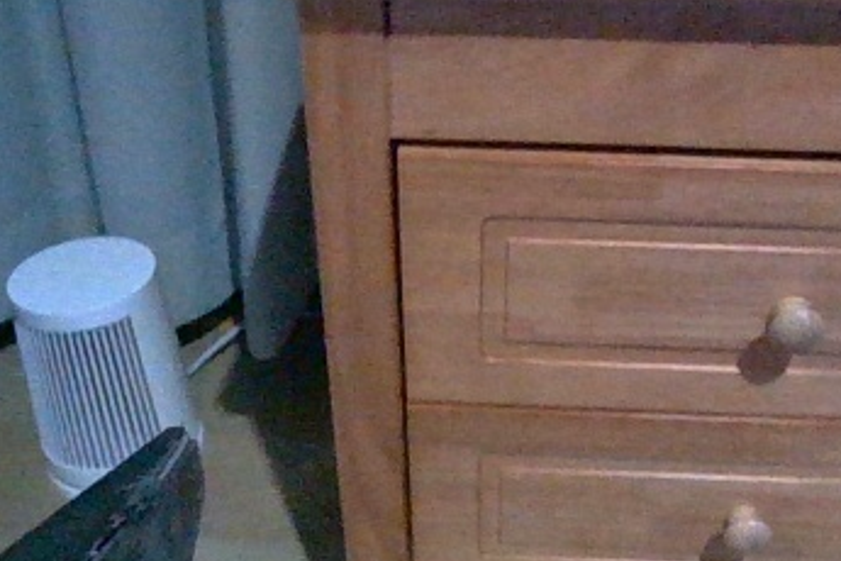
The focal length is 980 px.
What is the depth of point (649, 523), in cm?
54.1
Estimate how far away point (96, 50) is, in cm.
75.7
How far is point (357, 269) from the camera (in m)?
0.45
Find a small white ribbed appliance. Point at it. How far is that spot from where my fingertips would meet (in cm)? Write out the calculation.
Where the fingertips would meet: at (583, 473), depth ≈ 10.2 cm
Small white ribbed appliance: at (96, 335), depth ≈ 71.0 cm
Ahead = object depth − fingertip depth = 71.0 − 10.2 = 60.8 cm
Right of the fingertips ≈ -30.3 cm
Down from the fingertips ≈ 2.8 cm
Straight-line distance = √(ahead² + right² + down²) = √(60.8² + (-30.3)² + 2.8²) = 68.0 cm
